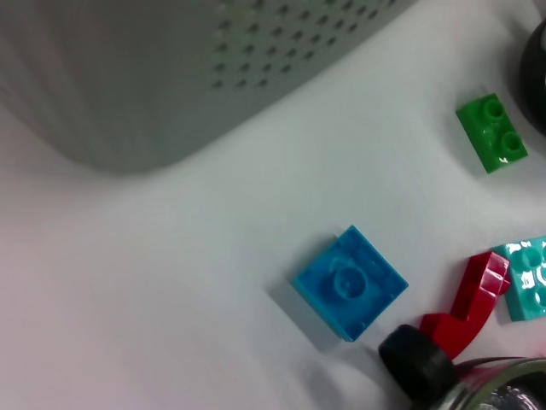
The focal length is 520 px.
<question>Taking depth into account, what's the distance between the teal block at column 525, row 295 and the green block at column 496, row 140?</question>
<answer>0.066 m</answer>
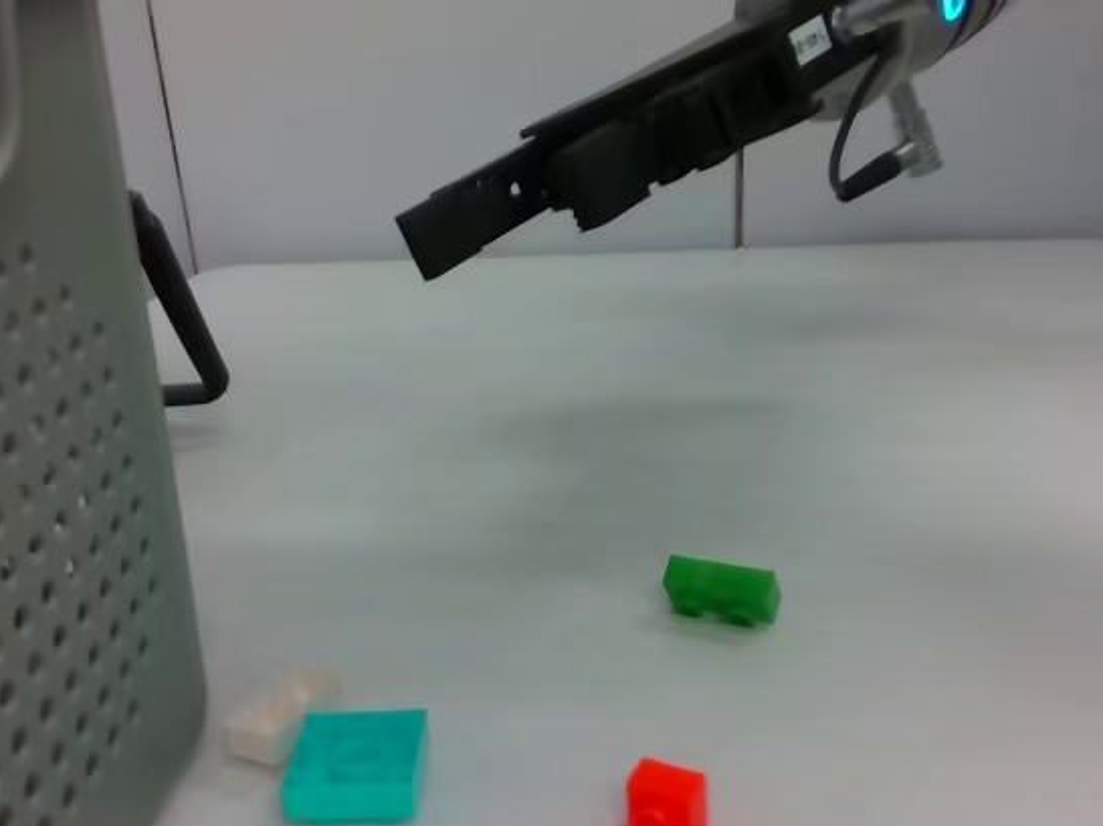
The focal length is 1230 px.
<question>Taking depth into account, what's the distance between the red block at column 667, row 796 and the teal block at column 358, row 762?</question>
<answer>0.078 m</answer>
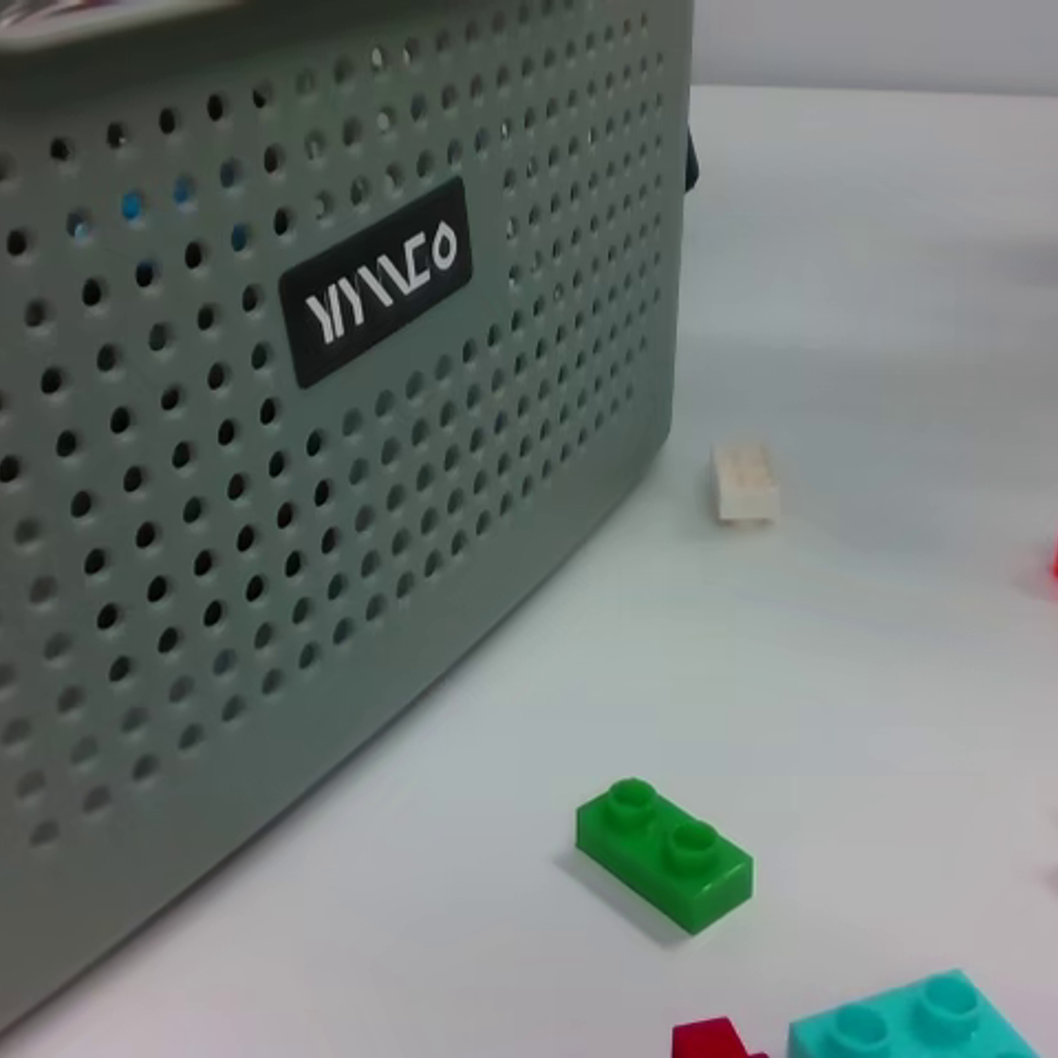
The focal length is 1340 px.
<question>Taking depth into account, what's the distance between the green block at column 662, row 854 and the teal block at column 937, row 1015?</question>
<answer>0.056 m</answer>
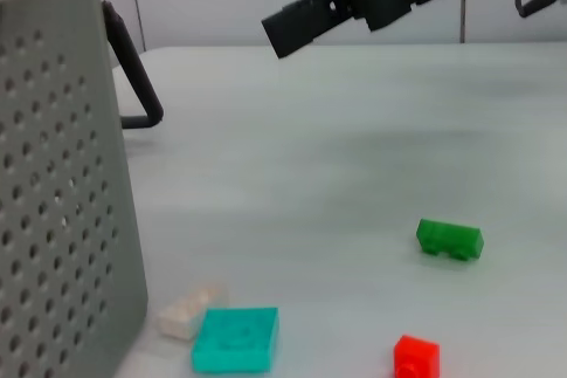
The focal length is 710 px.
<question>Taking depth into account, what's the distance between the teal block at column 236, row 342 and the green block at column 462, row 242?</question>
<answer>0.128 m</answer>
